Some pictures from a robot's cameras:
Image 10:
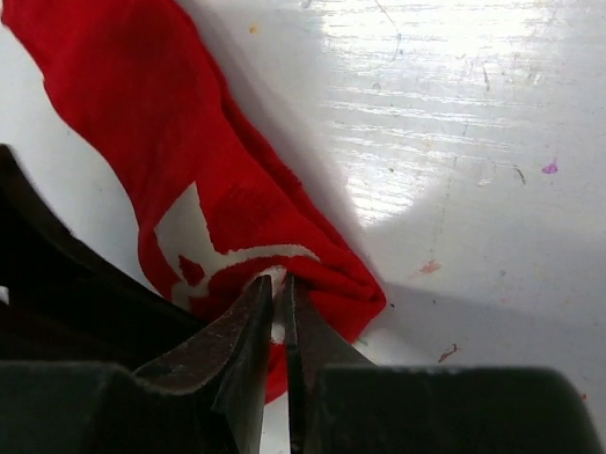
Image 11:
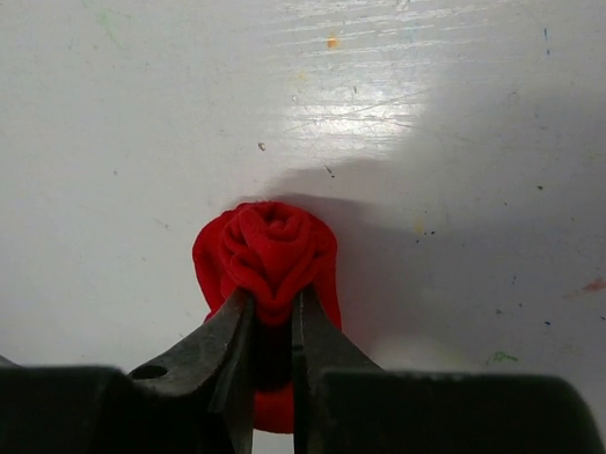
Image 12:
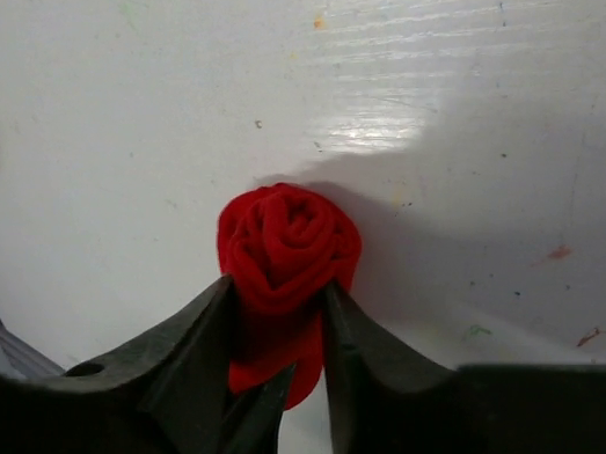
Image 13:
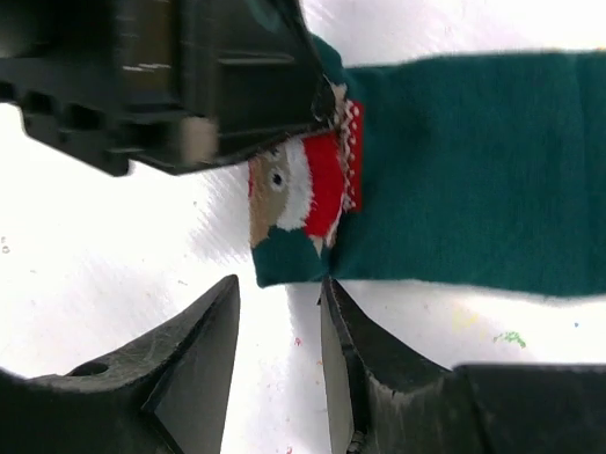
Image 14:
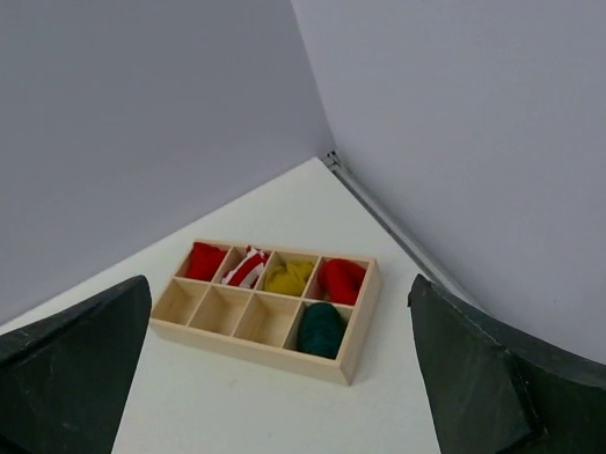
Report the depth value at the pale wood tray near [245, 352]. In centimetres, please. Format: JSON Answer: {"estimate_cm": 59.6}
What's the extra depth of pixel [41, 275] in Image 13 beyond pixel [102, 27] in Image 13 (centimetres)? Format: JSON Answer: {"estimate_cm": 13.4}
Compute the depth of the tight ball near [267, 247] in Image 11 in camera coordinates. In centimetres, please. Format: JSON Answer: {"estimate_cm": 13.1}
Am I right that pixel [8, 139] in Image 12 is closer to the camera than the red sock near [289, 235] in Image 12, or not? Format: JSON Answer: {"estimate": false}
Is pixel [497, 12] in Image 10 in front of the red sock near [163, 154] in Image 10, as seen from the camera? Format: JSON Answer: {"estimate": true}
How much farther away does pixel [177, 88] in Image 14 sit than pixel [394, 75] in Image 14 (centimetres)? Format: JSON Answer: {"estimate_cm": 18.5}
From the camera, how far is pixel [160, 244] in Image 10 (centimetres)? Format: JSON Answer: {"estimate_cm": 16.8}
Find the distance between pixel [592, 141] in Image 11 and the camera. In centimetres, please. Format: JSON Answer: {"estimate_cm": 10.2}
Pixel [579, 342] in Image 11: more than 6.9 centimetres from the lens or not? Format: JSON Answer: {"estimate": true}
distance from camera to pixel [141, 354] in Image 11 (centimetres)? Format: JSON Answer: {"estimate_cm": 29.7}
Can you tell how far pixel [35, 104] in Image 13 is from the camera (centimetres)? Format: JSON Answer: {"estimate_cm": 10.8}
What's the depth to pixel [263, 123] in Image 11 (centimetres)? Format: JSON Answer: {"estimate_cm": 14.7}
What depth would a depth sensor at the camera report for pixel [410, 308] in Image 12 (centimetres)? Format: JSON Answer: {"estimate_cm": 16.2}
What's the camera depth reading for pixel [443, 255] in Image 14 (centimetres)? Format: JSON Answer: {"estimate_cm": 65.6}
